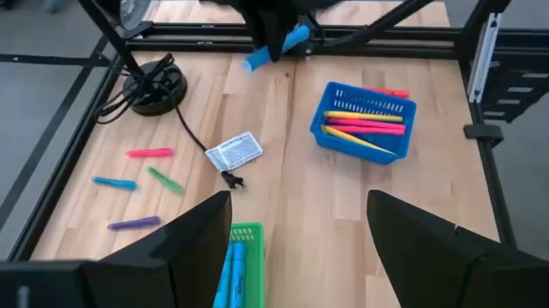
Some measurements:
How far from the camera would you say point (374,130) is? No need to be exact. Approx. 48 centimeters.
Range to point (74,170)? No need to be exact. Approx. 53 centimeters.
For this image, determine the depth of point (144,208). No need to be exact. Approx. 49 centimeters.
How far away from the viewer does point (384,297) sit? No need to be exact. Approx. 40 centimeters.
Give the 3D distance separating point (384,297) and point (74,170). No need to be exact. Approx. 57 centimeters.
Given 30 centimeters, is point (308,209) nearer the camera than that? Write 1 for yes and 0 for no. 0
